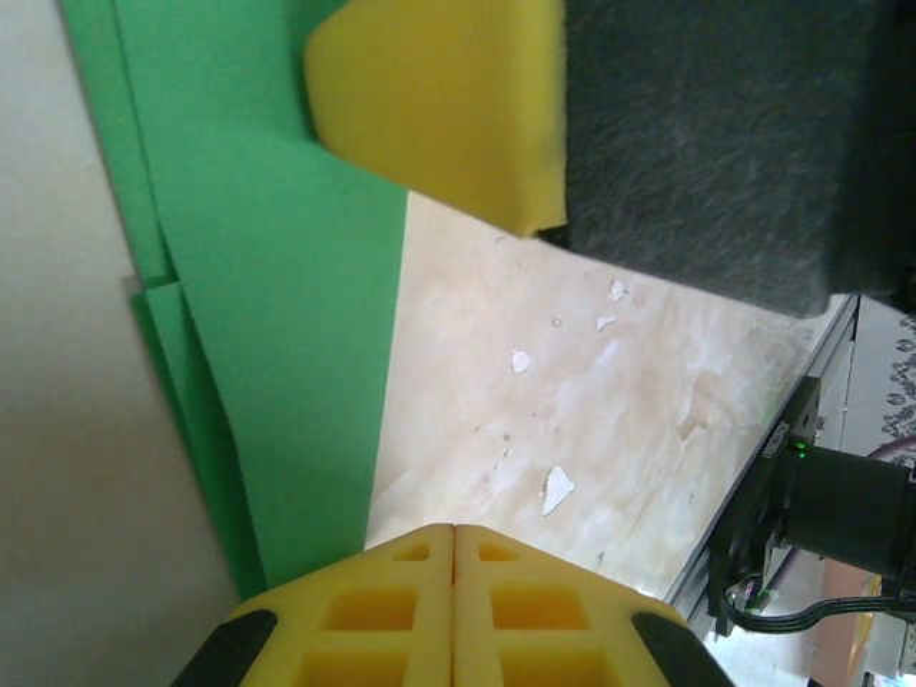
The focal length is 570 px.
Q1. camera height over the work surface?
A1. Roughly 72 mm.

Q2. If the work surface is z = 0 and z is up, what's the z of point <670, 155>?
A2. Roughly 48 mm.

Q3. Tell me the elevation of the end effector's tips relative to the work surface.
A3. Roughly 15 mm.

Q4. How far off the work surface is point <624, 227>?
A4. Roughly 44 mm.

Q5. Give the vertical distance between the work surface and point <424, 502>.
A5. Roughly 0 mm.

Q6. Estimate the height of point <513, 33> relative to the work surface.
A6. Roughly 37 mm.

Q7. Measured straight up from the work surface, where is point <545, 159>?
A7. Roughly 38 mm.

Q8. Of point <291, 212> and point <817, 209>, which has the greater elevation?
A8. Point <817, 209>.

